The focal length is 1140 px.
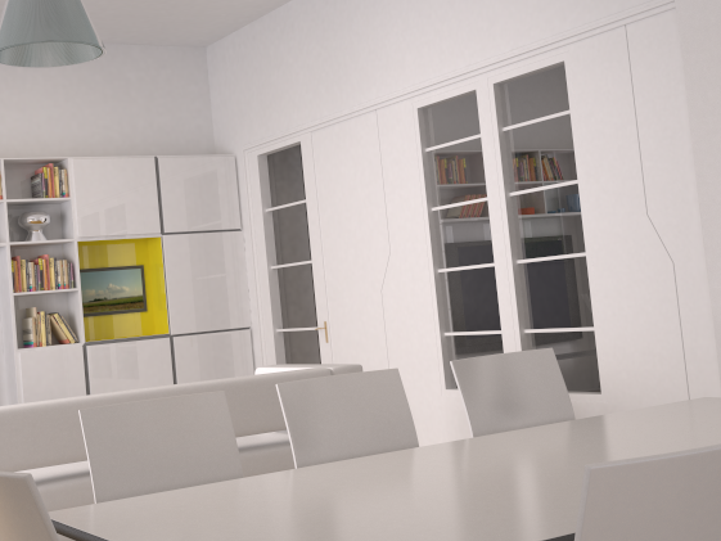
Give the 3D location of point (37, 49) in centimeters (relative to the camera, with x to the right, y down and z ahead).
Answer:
(-134, -92, 462)

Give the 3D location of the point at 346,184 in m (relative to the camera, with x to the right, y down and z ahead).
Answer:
(-0.11, -0.63, 8.26)

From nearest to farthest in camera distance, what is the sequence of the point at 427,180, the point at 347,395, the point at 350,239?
the point at 347,395
the point at 427,180
the point at 350,239

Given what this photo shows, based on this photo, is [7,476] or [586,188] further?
[586,188]

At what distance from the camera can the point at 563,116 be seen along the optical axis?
6.47m

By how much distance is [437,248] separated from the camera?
7.50 m

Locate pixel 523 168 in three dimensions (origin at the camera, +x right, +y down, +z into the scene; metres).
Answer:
(0.95, -0.60, 6.77)

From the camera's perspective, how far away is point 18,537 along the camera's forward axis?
205cm

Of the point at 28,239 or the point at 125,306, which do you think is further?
the point at 125,306

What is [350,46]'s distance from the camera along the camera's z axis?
8094mm

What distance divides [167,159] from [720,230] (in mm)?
5083

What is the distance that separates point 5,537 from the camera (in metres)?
2.11

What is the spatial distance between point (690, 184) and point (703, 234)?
14.0 inches

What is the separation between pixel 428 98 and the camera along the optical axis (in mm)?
7395

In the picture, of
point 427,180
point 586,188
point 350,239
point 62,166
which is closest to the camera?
point 586,188

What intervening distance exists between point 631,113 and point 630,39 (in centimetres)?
38

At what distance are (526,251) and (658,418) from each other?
3.23 meters

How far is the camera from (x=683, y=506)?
1647mm

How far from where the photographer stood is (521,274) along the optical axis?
686cm

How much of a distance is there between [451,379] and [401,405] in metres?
3.66

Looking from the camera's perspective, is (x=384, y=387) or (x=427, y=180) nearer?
(x=384, y=387)

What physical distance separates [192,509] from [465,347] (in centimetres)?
480

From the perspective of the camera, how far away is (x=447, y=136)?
733 centimetres
